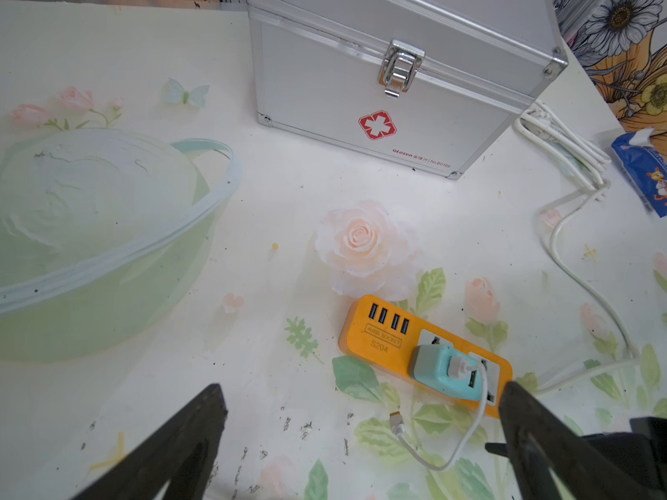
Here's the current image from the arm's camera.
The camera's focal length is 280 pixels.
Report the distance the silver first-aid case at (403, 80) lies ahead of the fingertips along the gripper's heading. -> approx. 8.4 in
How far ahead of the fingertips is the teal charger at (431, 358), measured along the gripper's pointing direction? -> approx. 3.5 in
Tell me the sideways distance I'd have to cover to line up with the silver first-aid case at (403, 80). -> 1.3 in to the right
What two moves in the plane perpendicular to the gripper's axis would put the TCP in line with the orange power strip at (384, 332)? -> 0.6 in to the right, 3.5 in down
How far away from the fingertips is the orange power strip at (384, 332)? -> approx. 6.0 in
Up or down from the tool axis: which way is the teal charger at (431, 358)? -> down
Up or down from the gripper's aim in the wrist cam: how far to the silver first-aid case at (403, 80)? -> 3.7 in up
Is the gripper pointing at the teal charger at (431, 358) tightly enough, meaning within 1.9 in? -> no
